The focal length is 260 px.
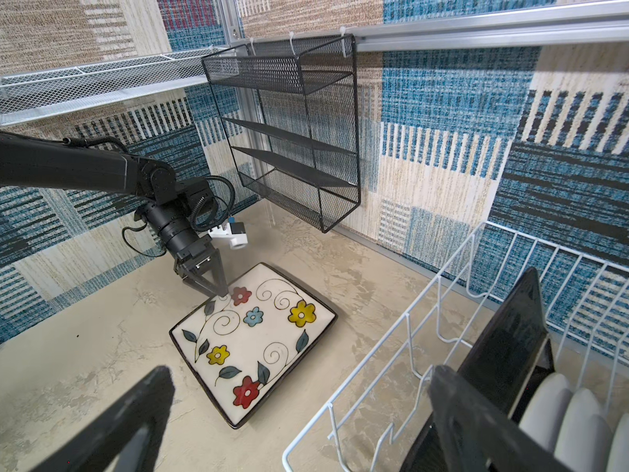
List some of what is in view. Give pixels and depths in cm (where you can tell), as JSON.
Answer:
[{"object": "table", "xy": [92, 347], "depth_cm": 48.2}, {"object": "square floral plate", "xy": [256, 347], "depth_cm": 42.3}, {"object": "dish rack", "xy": [407, 317]}]

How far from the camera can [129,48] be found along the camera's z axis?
1.801 feet

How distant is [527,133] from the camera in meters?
0.38

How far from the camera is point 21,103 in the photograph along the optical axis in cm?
43.5

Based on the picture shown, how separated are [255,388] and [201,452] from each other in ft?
0.32

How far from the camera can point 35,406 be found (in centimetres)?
40.5

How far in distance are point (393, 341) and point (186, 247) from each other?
38.1cm

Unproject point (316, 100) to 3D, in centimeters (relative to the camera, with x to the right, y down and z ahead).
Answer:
(0.3, -28.6, 60.0)

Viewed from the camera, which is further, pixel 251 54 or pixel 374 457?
pixel 251 54

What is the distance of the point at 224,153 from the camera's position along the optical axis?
78.1 cm

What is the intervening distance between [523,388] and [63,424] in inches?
22.90

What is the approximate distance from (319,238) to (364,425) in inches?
15.24

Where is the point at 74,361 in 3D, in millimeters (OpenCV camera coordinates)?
(-438, 212, 462)

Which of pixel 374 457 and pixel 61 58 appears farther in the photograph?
pixel 61 58

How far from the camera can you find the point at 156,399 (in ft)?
0.28

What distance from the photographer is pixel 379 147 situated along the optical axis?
54.7cm

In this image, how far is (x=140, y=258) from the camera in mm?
713
